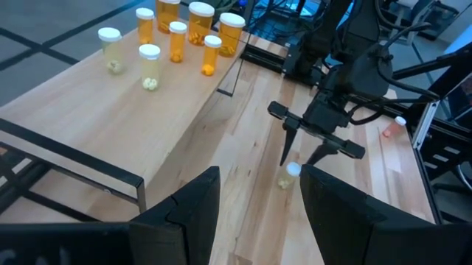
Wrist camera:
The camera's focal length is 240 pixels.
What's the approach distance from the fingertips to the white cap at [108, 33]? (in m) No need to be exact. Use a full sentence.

To be level with the white cap at [108, 33], the gripper must still advance 0.25 m.

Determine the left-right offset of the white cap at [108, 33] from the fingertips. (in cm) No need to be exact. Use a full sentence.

The lateral move that lines the hand up with the white cap at [108, 33] is 18 cm to the left.

